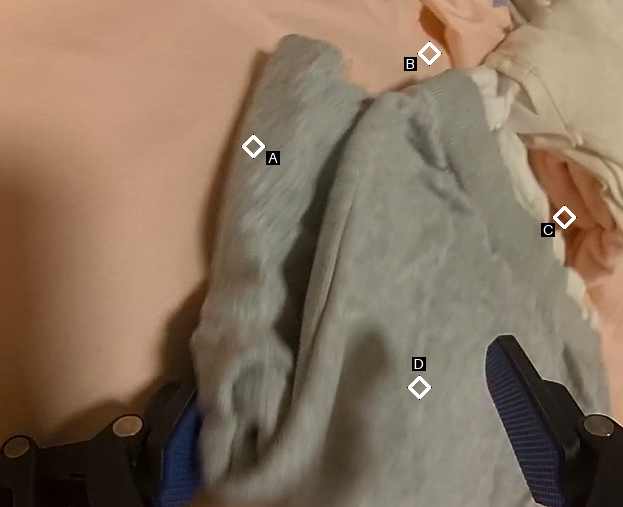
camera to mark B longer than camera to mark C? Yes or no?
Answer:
No.
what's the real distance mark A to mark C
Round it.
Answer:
About 40 cm.
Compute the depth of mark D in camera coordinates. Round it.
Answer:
About 14 cm.
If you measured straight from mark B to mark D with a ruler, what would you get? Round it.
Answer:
About 26 cm.
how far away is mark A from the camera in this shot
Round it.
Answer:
About 12 cm.
